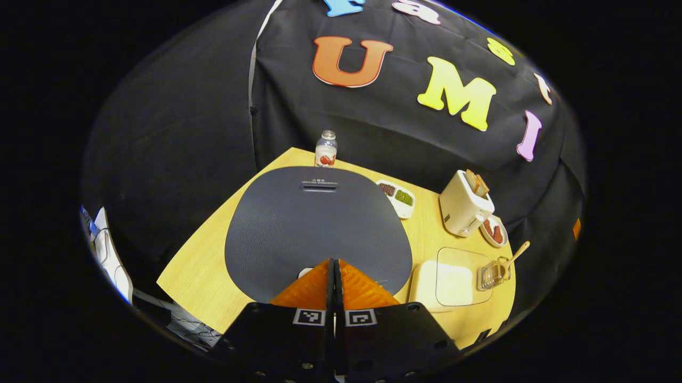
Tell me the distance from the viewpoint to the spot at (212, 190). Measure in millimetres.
roughly 680 mm
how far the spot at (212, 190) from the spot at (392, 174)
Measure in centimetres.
roughly 88.9 cm
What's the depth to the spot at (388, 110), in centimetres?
roughly 58.2 cm
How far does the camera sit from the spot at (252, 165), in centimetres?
roughly 83.1 cm
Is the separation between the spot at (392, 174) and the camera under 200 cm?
yep
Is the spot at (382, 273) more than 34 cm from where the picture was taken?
nope
